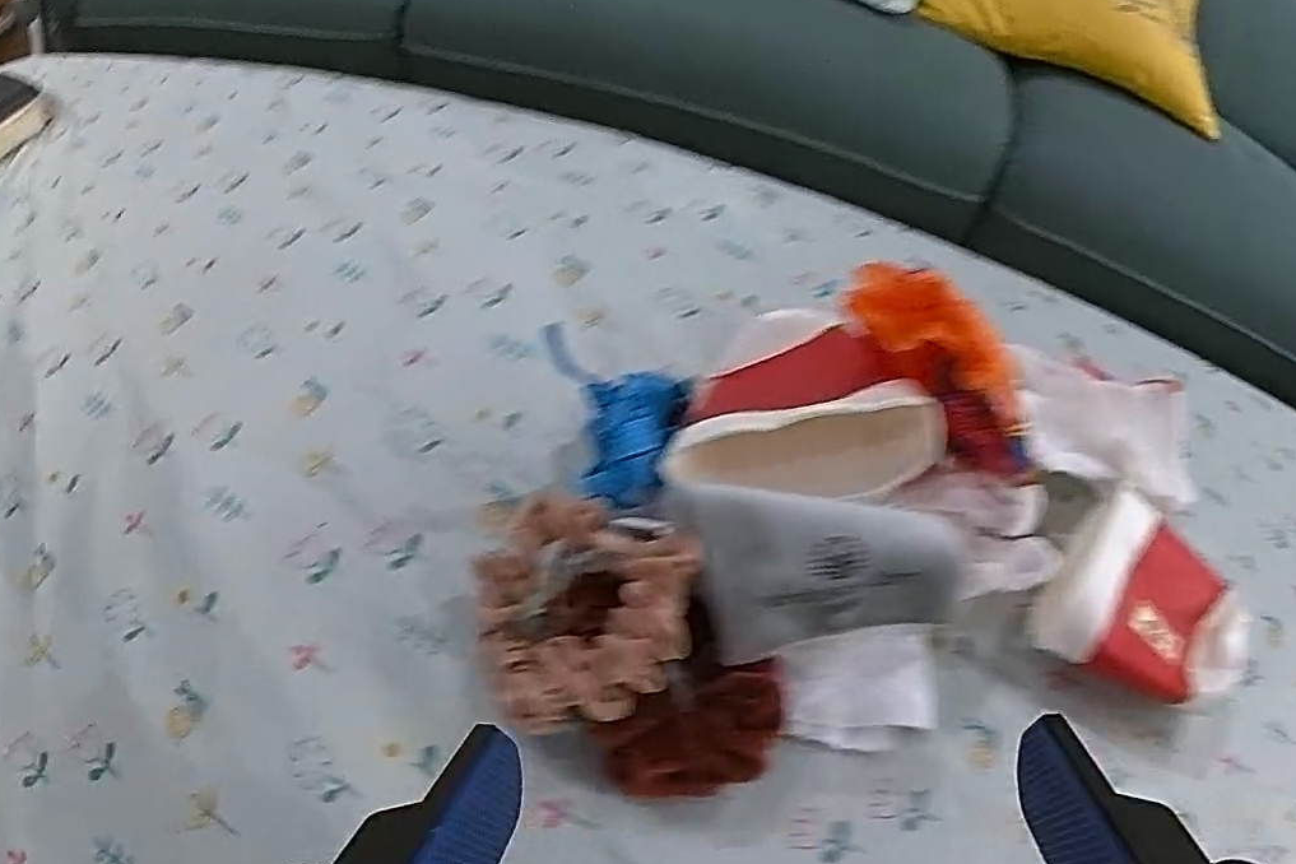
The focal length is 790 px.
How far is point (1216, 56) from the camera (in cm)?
96.0
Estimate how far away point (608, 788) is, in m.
0.225
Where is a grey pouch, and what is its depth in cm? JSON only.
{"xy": [793, 568], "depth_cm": 22.0}
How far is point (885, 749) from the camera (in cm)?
25.4
